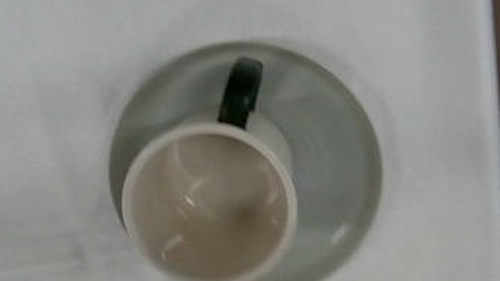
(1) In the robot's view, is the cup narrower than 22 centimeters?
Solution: yes
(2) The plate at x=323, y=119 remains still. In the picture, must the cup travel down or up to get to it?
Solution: up
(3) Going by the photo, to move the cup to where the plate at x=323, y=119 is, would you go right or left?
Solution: right
